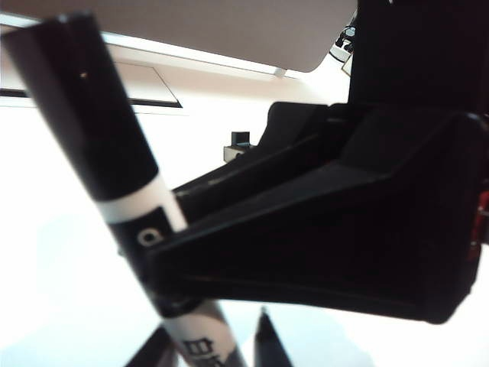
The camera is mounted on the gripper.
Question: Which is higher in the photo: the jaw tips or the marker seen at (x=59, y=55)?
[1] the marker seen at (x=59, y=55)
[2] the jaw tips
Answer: 1

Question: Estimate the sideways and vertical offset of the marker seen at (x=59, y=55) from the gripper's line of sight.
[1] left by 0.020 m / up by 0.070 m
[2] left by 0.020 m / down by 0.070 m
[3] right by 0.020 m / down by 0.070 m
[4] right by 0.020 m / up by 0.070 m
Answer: 1

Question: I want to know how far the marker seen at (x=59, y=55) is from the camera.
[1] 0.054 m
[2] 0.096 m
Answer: 1

